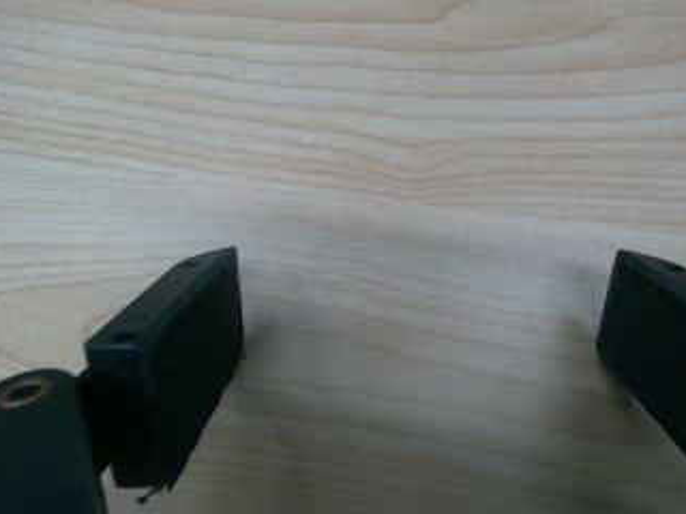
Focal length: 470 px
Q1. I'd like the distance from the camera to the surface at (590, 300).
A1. From the viewpoint of this photo, the surface at (590, 300) is 105 mm away.

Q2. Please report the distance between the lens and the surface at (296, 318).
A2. The picture puts the surface at (296, 318) at a depth of 107 mm.

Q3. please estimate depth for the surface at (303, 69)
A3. Judging by eye, the surface at (303, 69) is 144 mm from the camera.

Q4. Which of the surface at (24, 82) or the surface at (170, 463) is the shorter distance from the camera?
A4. Between the surface at (24, 82) and the surface at (170, 463), the one closer to the camera is the surface at (170, 463).

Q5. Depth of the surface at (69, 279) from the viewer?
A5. From the viewpoint of this photo, the surface at (69, 279) is 115 mm away.

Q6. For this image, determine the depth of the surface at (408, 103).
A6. The distance from the camera to the surface at (408, 103) is 135 mm.

